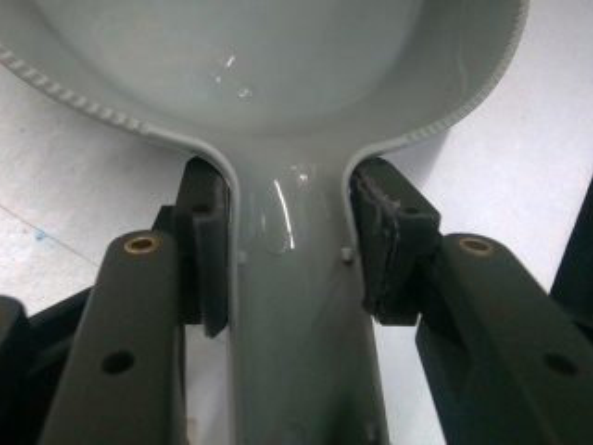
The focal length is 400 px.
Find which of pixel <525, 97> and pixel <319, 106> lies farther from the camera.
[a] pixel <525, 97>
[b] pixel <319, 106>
[a]
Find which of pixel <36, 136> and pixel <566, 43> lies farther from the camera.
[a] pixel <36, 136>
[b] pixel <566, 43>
[b]
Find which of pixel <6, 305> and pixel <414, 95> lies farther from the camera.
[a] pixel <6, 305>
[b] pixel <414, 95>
[b]
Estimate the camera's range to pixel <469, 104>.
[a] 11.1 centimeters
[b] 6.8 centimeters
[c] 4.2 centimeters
[a]
